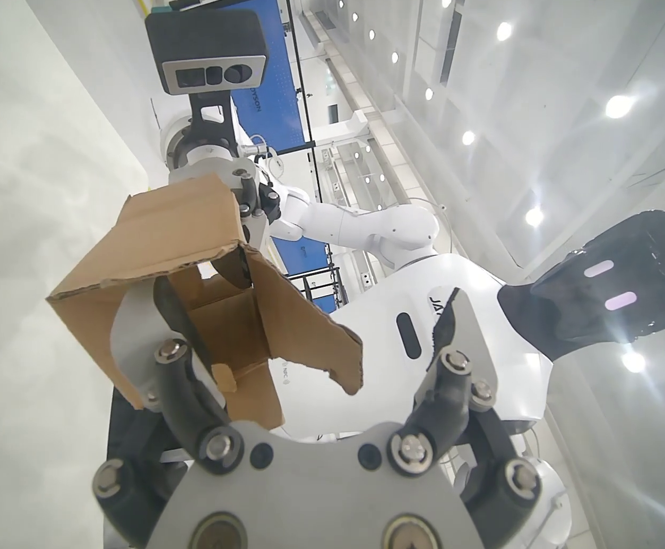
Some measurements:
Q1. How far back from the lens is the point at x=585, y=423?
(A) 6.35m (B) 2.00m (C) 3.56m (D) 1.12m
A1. (C)

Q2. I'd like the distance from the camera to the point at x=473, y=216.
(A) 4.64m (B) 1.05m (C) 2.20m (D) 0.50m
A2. (A)

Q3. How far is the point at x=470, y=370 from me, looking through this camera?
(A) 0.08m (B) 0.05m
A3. (A)

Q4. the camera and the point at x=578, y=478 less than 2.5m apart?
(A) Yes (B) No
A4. (B)

